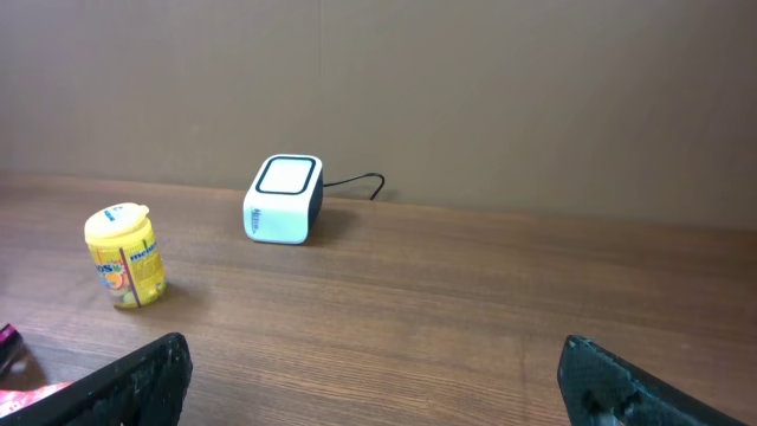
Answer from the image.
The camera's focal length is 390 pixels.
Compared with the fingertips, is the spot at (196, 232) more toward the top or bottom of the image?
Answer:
Top
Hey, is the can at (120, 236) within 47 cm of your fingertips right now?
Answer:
Yes
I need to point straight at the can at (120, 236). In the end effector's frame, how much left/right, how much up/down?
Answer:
24.5 cm to the left and 10.1 cm down
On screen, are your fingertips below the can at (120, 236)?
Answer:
Yes
